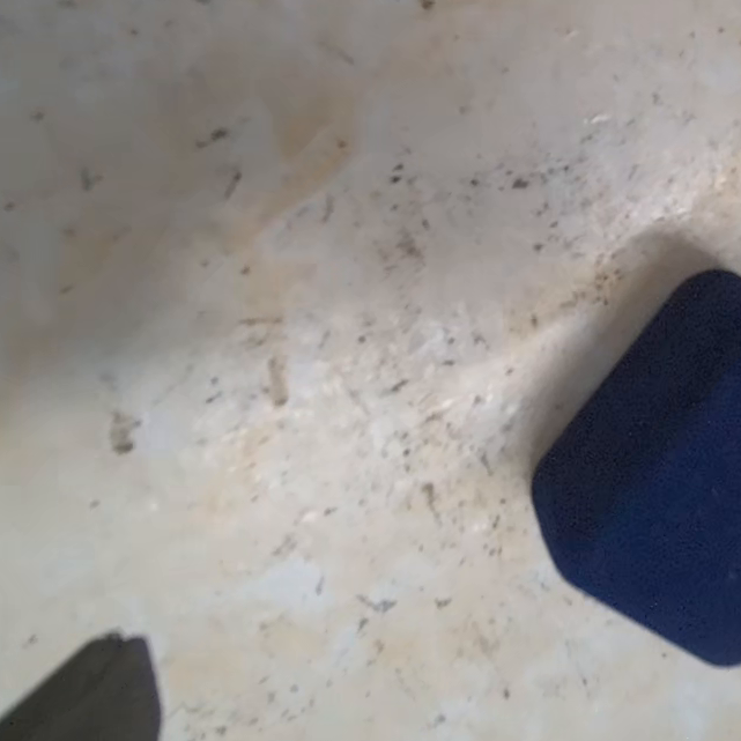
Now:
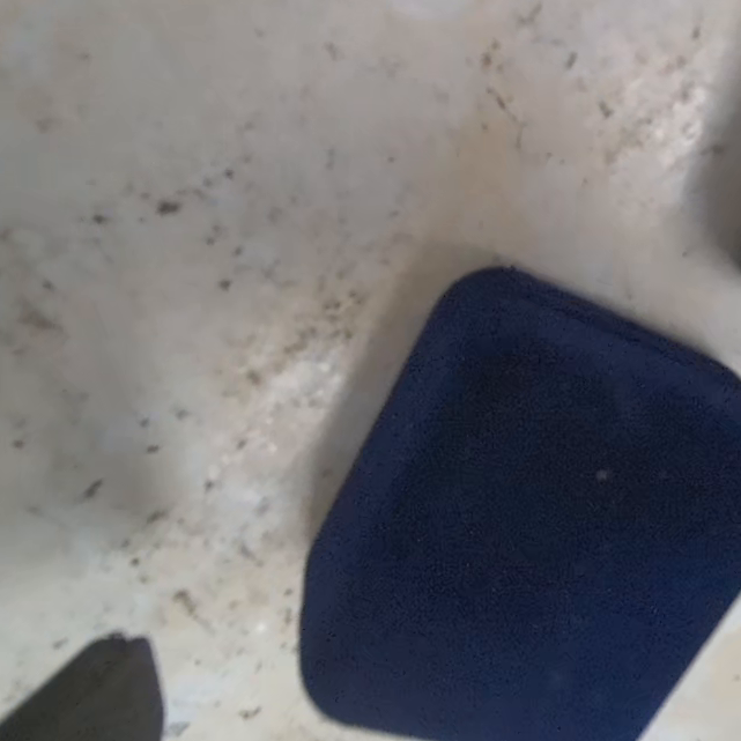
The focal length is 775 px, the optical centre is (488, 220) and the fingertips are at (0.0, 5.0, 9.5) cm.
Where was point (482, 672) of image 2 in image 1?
[683, 558]
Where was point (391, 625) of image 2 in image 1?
[637, 508]
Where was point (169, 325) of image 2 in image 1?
[491, 269]
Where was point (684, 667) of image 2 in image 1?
out of view
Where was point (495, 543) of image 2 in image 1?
[721, 455]
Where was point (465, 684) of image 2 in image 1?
[668, 567]
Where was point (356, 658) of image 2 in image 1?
[604, 532]
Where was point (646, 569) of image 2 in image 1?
out of view
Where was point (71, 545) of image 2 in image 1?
[367, 428]
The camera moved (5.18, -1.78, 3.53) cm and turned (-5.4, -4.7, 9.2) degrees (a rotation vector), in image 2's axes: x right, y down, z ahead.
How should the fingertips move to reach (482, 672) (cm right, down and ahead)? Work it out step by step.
In image 1: (683, 558)
Lens distortion: small
With the camera's turn undone = (683, 558) rotated by (5.4, 4.7, -9.2) degrees = (790, 442)
Disparity in x = 790 − 482 = 308 px
Pixels from centre = 790 − 488 = 302 px
Depth = (focal length × move right − pixels from centre × move ahead) ÷ disparity = (775 × 5.18 − 302 × 3.53) ÷ 308 = (4014.5 − 1066.06) ÷ 308 = 2948.44 ÷ 308 = 9.6 cm
Right of the camera ≈ -0.1 cm
Down from the camera ≈ 5.2 cm
Offset = (right, down, depth) − fingertips = (-0.1, 5.2, 9.6) − (0.0, 5.0, 9.5) = (-0.1, 0.2, 0.1) cm
Would the fingertips close on that exact spot? yes
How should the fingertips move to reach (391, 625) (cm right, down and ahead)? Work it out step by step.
In image 1: (637, 508)
Lens distortion: small
With the camera's turn undone = (637, 508) rotated by (5.4, 4.7, -9.2) degrees = (737, 401)
Disparity in x = 737 − 391 = 346 px
Pixels from centre = 737 − 488 = 249 px
Depth = (focal length × move right − pixels from centre × move ahead) ÷ disparity = (775 × 5.18 − 249 × 3.53) ÷ 346 = (4014.5 − 878.97) ÷ 346 = 3135.53 ÷ 346 = 9.1 cm
Right of the camera ≈ -1.2 cm
Down from the camera ≈ 4.4 cm
Offset = (right, down, depth) − fingertips = (-1.2, 4.4, 9.1) − (0.0, 5.0, 9.5) = (-1.2, -0.6, -0.4) cm
Would the fingertips close on that exact spot? yes
